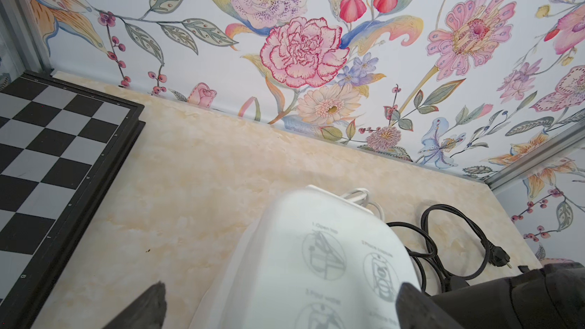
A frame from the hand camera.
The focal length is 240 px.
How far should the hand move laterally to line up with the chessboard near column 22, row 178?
I need to move sideways to line up with the chessboard near column 22, row 178, and the move is 28.5 centimetres to the left.

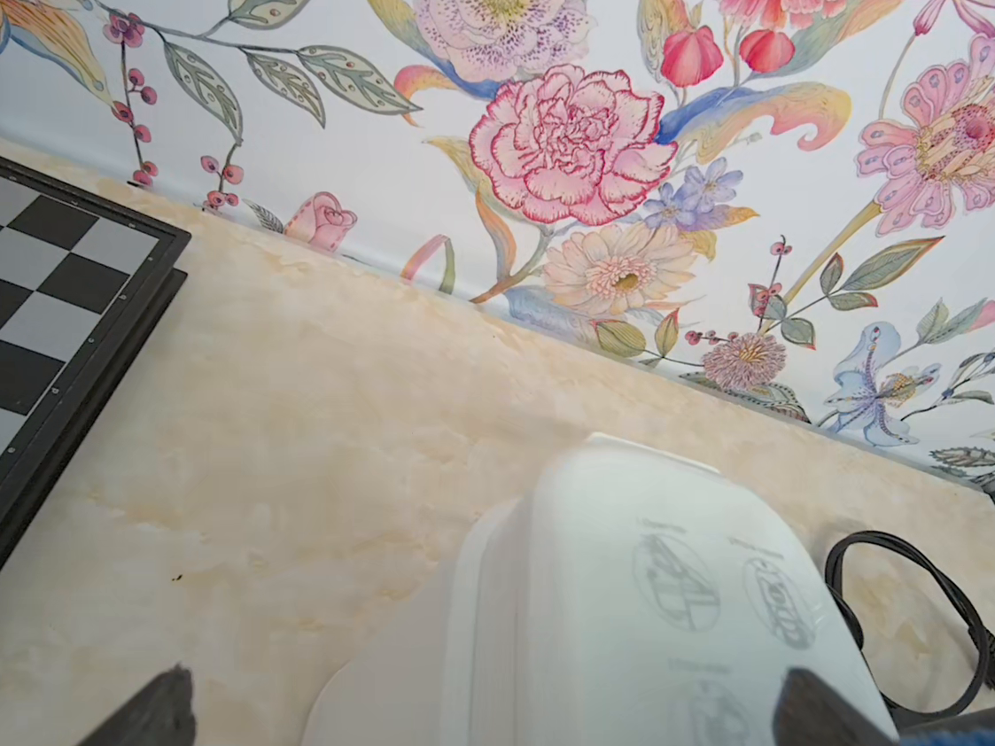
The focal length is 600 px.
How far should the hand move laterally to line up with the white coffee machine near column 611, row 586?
I need to move sideways to line up with the white coffee machine near column 611, row 586, and the move is 2.7 centimetres to the right.

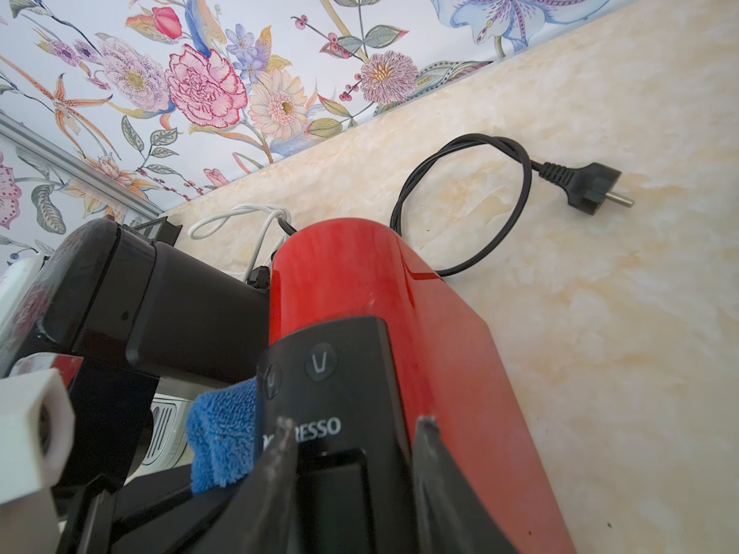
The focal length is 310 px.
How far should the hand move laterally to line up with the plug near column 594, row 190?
I need to move sideways to line up with the plug near column 594, row 190, and the move is 19.1 centimetres to the right.

